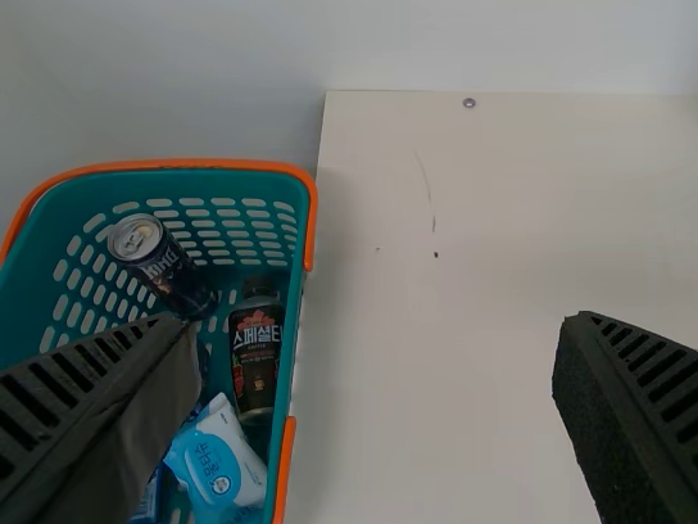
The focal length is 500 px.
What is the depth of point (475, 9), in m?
0.501
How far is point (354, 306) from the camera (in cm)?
47.2
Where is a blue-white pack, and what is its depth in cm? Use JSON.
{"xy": [222, 474], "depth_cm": 48.2}
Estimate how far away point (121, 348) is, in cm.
9.5
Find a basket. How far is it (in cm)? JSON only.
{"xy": [276, 424], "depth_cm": 36.1}
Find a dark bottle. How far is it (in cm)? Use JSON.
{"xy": [257, 348], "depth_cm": 52.6}
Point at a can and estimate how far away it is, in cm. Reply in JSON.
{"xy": [164, 267], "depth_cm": 50.6}
